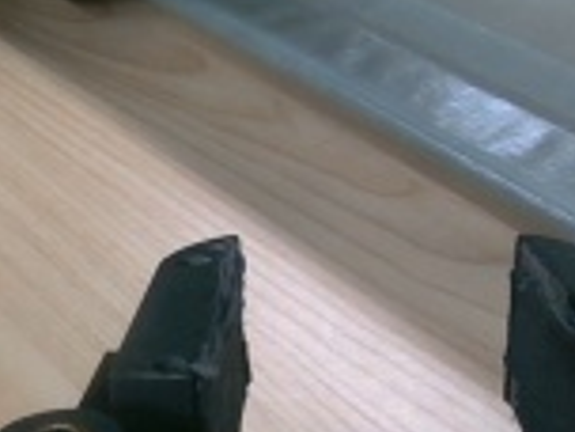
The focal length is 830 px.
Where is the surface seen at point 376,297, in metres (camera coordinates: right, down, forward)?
(0.022, 0.020, 0.200)

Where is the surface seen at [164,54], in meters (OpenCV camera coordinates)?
(-0.039, -0.051, 0.268)

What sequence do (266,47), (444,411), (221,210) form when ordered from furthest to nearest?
(266,47), (221,210), (444,411)

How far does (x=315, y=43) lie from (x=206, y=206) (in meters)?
0.060

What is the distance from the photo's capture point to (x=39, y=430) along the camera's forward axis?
2.79 inches

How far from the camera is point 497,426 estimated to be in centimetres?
17.4

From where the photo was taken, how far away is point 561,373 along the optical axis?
3.35 inches

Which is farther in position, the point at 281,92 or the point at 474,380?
the point at 281,92

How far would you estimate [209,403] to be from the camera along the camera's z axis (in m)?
0.073

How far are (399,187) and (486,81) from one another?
38mm

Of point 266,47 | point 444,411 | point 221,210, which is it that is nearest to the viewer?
point 444,411

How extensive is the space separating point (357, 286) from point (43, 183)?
104mm

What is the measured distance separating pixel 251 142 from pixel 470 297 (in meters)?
0.080

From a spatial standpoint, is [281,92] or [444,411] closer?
[444,411]

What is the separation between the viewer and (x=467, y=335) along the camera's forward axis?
0.188 metres

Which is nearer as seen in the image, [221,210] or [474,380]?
[474,380]

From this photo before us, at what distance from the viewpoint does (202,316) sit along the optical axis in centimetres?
8.2

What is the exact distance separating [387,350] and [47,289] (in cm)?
9.6

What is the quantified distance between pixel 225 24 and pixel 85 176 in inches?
2.50

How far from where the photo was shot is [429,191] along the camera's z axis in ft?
0.699

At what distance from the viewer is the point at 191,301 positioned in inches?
3.35

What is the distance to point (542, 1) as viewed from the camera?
234mm

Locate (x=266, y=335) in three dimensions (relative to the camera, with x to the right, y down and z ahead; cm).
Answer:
(-0.5, 2.9, 20.1)
